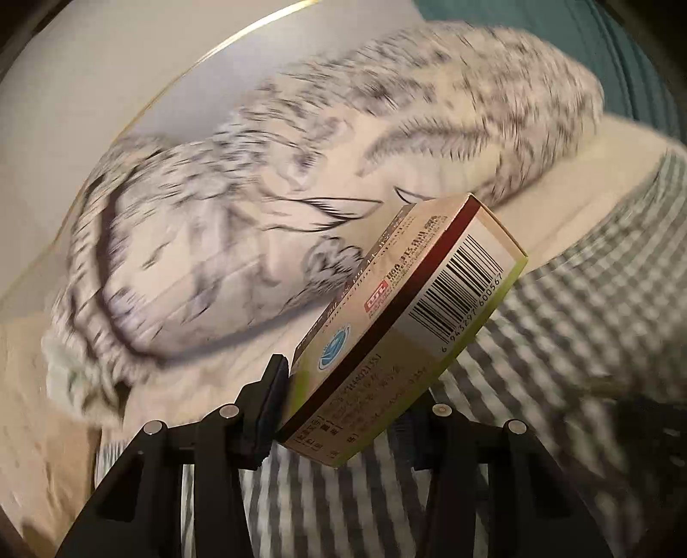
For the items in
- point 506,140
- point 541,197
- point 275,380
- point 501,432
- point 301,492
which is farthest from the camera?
point 541,197

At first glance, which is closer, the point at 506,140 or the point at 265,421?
the point at 265,421

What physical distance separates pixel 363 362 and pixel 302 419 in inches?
1.19

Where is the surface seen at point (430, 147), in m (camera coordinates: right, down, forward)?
(0.075, -0.115, 0.174)

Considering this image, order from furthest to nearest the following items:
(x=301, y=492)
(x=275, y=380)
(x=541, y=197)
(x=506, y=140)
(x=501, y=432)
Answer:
(x=541, y=197) → (x=506, y=140) → (x=301, y=492) → (x=275, y=380) → (x=501, y=432)

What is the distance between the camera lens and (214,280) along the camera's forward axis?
19.2 centimetres

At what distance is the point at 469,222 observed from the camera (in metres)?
0.067

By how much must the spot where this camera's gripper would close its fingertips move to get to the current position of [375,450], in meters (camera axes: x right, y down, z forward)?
(0.026, 0.061, 0.011)

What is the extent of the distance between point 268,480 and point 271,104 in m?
0.350

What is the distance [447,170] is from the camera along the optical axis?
7.02 inches

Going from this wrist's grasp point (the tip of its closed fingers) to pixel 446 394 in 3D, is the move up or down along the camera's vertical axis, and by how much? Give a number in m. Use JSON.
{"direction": "down", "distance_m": 0.027}

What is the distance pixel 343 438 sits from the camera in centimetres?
8.4

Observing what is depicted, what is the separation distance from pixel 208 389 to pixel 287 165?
0.259 meters

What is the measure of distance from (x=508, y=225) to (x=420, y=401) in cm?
21.5

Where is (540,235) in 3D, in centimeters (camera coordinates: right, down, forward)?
(18.7, -5.3, 18.2)

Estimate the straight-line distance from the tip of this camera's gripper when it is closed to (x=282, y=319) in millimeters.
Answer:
171

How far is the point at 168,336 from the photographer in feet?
0.733

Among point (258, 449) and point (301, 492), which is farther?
point (301, 492)

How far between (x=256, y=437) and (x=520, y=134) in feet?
0.979

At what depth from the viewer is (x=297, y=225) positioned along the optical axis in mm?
183

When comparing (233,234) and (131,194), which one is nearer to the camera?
(233,234)

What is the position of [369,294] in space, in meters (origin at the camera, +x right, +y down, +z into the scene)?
(0.013, 0.000, 0.091)

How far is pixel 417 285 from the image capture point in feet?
0.234

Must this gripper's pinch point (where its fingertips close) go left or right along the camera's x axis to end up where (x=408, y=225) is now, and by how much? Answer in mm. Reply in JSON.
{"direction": "right", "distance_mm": 29}

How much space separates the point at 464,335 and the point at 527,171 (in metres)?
0.231

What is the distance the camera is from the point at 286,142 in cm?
19.3

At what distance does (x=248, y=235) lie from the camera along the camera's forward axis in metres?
0.182
